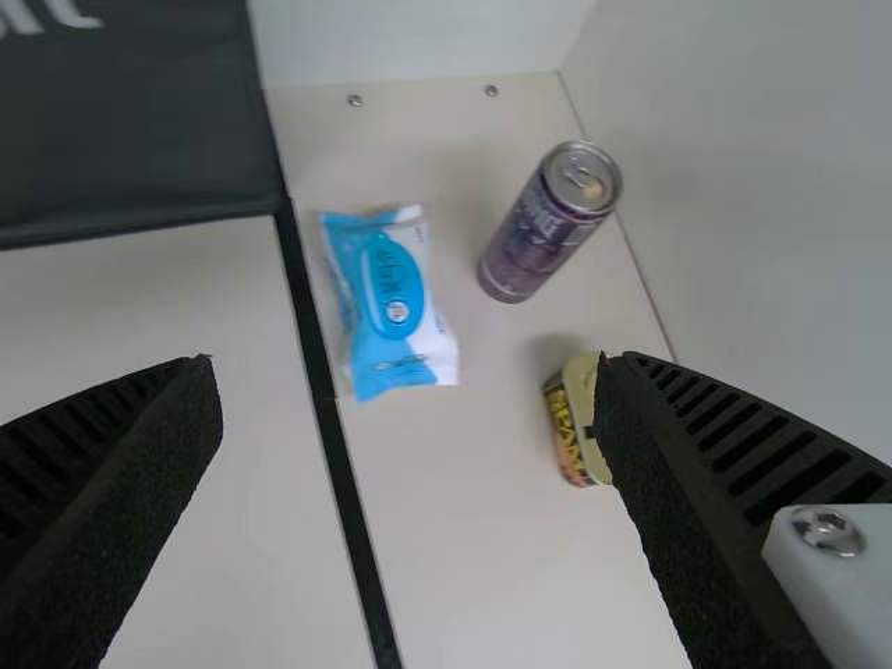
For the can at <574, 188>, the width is 2.1in.
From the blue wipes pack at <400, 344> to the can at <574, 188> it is 6.3in.
